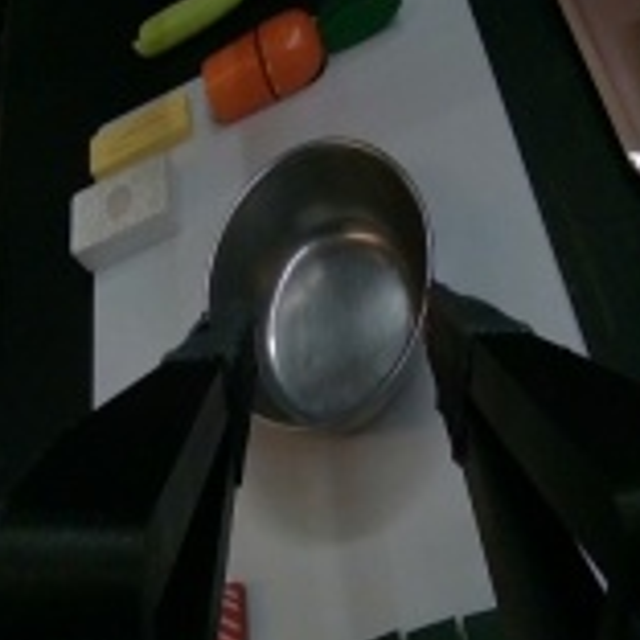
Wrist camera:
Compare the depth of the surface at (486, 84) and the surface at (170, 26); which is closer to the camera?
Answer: the surface at (486, 84)
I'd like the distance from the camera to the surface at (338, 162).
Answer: 33.0 cm
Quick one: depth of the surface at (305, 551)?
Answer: 32.1 cm
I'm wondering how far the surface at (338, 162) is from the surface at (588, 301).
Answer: 13.4 cm
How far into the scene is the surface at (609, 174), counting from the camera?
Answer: 33.4 cm
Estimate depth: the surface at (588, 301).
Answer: 31.5 cm
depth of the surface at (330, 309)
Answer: 35.3 cm
